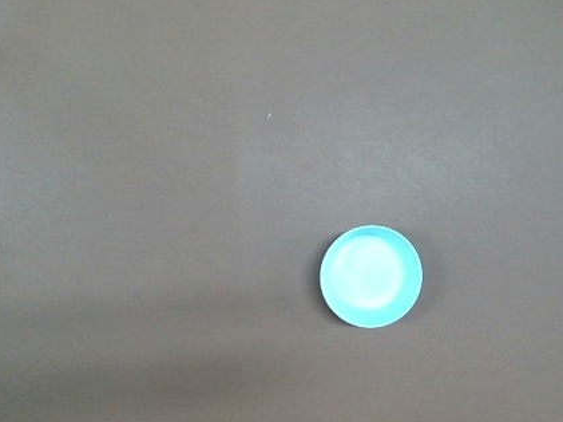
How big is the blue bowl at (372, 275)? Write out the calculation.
Physical size ≈ 12.3 cm
Opposite edges: (371, 225), (371, 327)
Apparent size = 327 - 225 = 102 px
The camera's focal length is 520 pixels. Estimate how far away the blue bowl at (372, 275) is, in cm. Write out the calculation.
Distance from the camera = focal length · physical size / apparent size = 520 · 12.3 / 102 = 62.7 cm
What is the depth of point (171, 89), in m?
0.62
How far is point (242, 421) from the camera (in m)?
0.67
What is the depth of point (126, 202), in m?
0.63
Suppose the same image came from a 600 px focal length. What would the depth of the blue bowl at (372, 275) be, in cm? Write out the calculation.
Distance from the camera = focal length · physical size / apparent size = 600 · 12.3 / 102 = 72.4 cm
